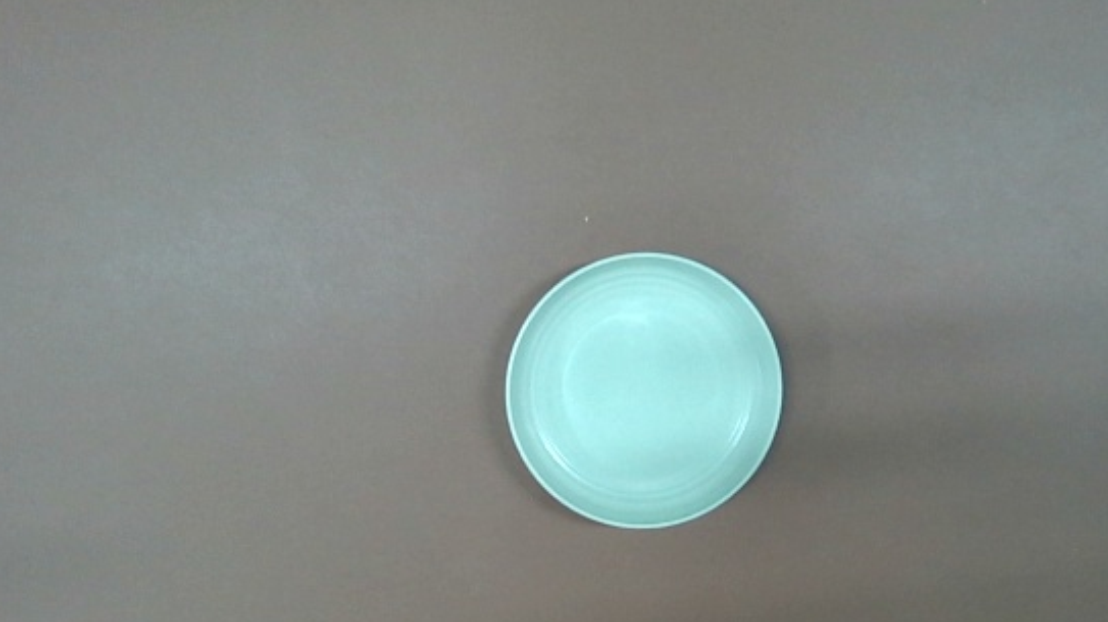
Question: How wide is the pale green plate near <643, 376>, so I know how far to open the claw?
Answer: 17.9 centimeters.

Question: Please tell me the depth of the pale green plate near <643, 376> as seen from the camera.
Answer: 53.3 centimeters.

